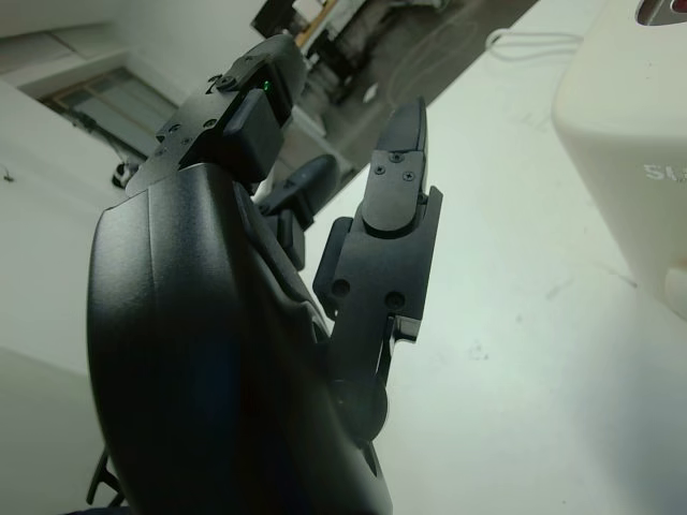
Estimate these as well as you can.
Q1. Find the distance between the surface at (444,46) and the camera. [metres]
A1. The surface at (444,46) sits about 2.077 m away.

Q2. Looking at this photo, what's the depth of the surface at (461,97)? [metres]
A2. Looks like 0.420 m.

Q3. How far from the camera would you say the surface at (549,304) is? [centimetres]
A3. The camera is 22.4 cm from the surface at (549,304).

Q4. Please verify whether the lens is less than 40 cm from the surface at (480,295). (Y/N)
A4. Y.

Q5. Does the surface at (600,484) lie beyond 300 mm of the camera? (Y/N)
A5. N.

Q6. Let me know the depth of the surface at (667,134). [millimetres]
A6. I'd estimate 87 mm.

